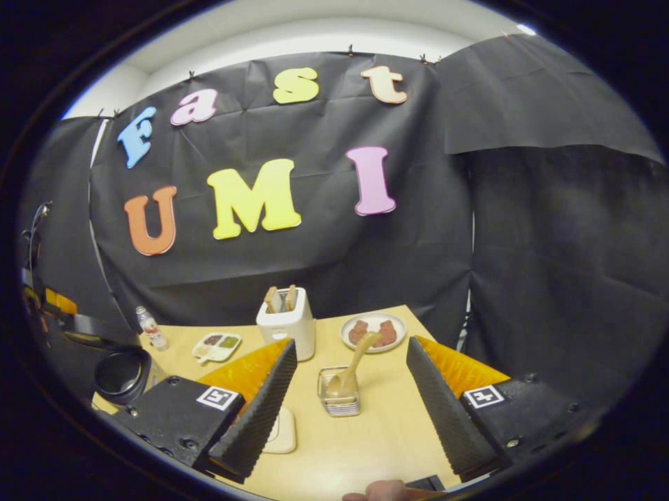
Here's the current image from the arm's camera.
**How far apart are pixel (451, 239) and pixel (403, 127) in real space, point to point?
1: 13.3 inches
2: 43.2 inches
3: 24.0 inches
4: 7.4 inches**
3

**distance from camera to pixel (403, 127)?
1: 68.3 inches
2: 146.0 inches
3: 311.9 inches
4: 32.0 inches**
4

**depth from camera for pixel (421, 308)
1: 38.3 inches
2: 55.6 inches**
1

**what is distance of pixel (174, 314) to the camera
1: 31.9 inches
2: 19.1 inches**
1

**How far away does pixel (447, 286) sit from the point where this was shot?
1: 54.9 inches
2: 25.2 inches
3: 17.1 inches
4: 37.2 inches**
4

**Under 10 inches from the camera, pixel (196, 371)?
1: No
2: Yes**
1

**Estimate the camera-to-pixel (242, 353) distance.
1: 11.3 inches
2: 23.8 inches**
2

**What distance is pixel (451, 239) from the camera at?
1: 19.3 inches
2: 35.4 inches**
2

